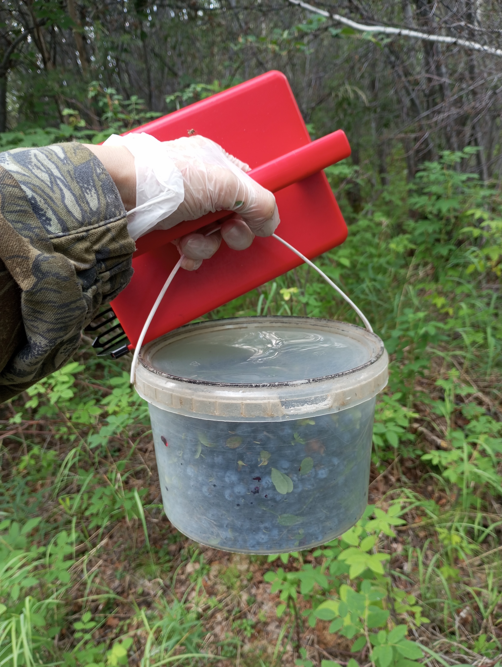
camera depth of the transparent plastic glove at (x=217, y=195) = 16.7 inches
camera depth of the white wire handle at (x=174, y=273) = 17.8 inches
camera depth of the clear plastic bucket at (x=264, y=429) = 15.5 inches
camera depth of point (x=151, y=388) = 15.9 inches
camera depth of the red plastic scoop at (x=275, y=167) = 17.8 inches
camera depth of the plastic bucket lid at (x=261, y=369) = 18.0 inches
